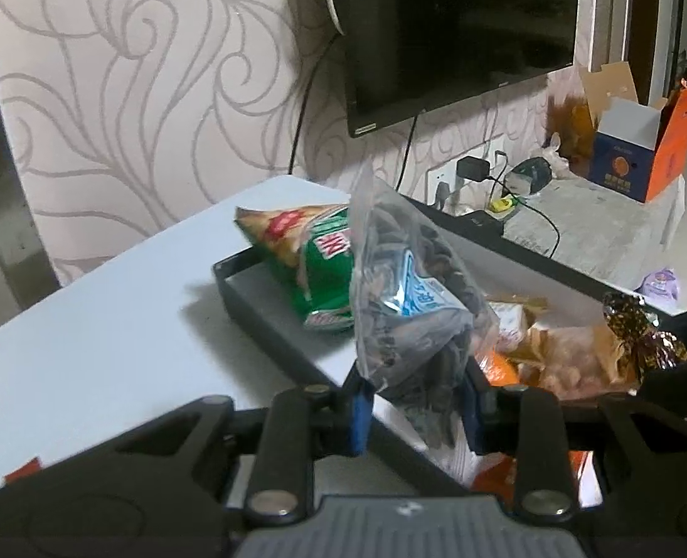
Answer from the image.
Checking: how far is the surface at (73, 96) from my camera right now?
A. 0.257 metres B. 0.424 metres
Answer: B.
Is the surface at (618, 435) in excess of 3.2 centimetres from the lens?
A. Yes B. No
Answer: A.
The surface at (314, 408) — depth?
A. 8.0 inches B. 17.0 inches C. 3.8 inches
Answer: C.
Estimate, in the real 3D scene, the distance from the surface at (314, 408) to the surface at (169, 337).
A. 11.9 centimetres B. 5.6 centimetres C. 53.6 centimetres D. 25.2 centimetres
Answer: D.
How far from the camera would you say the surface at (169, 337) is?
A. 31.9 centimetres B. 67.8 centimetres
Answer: A.
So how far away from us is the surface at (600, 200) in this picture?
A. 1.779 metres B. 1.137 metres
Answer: B.
